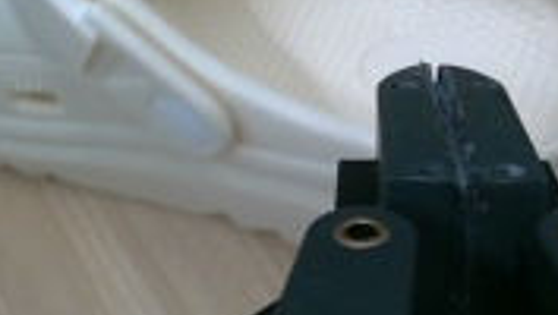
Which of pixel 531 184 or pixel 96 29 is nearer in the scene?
pixel 531 184

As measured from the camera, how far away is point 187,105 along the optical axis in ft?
0.51

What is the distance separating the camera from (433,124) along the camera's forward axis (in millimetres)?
91

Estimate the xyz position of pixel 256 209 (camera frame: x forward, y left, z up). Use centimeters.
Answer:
(18.6, 0.5, -1.3)

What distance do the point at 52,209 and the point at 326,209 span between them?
0.315ft

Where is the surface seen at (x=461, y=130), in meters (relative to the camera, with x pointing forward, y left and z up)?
(0.087, -0.024, 0.003)

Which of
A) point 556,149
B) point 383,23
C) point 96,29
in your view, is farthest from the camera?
point 383,23

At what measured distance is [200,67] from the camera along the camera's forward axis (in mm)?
151

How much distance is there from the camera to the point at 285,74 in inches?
7.44

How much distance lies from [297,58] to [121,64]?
5.3 cm

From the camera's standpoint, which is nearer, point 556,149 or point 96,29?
point 556,149

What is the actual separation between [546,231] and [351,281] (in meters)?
0.02

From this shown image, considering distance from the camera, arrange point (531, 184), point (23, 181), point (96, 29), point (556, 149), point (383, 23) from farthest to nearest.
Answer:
point (23, 181)
point (383, 23)
point (96, 29)
point (556, 149)
point (531, 184)

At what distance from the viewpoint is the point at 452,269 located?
8.0 cm

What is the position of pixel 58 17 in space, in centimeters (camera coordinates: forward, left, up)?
(15.3, 4.7, 3.0)

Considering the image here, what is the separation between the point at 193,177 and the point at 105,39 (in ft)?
0.17

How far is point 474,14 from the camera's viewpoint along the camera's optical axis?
176mm

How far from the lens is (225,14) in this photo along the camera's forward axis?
0.20 m

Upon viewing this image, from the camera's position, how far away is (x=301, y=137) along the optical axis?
15.1cm

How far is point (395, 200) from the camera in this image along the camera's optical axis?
0.08 metres

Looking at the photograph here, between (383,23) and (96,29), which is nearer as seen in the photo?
(96,29)

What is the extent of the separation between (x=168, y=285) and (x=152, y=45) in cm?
7.7
